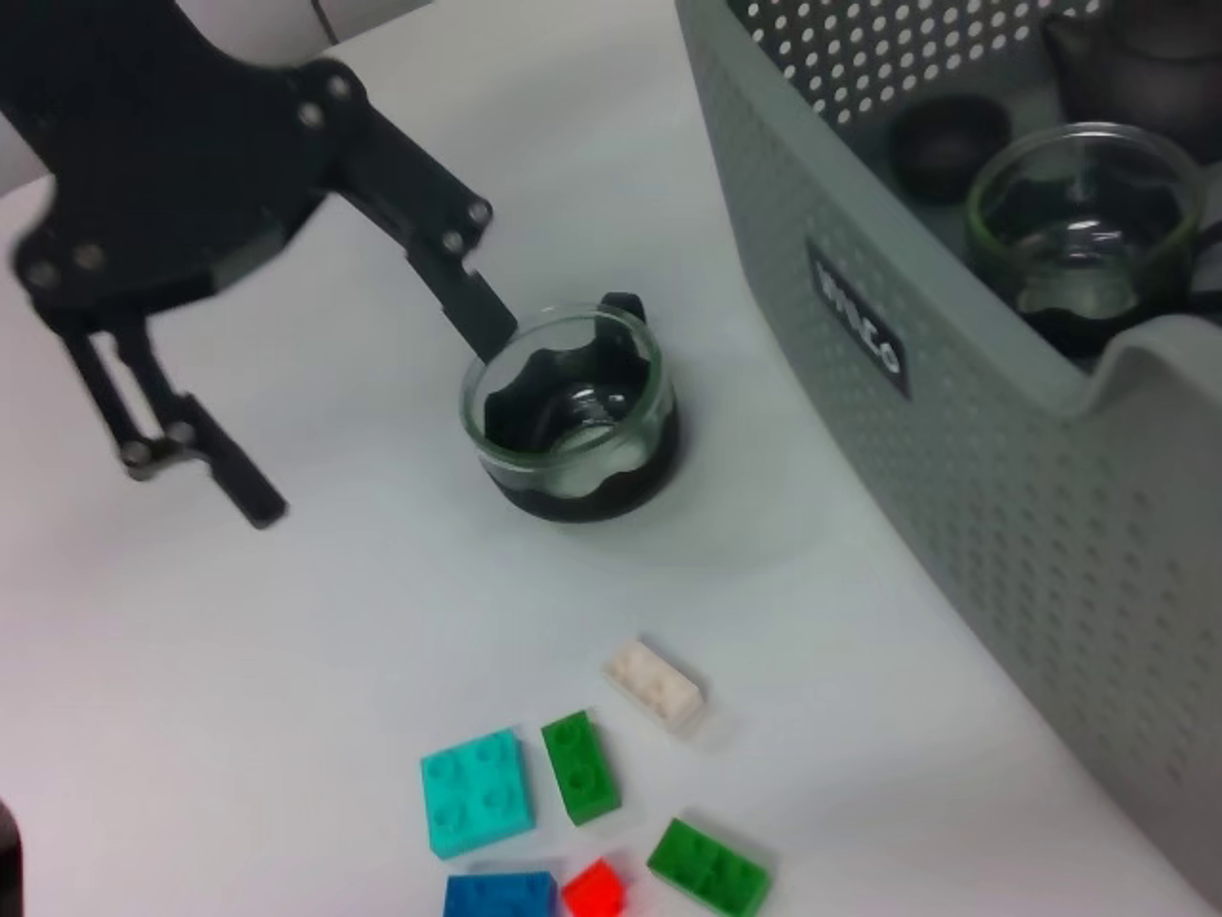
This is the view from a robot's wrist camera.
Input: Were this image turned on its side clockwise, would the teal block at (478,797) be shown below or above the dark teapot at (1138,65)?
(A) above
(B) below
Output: (A)
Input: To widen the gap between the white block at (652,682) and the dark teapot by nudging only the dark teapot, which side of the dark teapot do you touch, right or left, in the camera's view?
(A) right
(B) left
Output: (B)
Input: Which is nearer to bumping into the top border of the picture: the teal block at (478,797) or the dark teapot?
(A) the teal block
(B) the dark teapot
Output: (B)
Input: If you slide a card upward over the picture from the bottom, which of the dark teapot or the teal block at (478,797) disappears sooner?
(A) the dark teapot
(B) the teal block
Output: (B)
